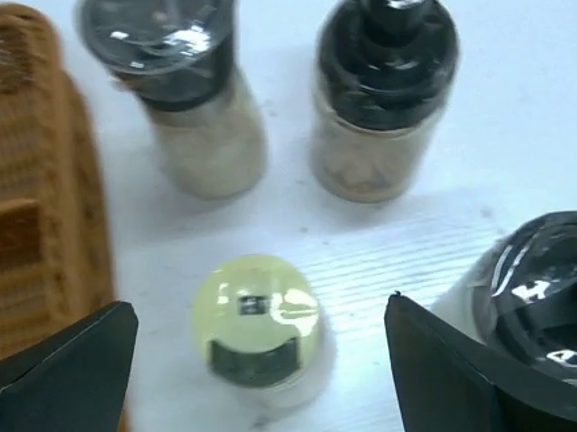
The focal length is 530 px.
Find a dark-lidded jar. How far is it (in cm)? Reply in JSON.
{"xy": [387, 43], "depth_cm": 19.7}
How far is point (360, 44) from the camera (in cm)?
20.2
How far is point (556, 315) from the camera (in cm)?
17.2
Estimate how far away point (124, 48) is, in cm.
19.3
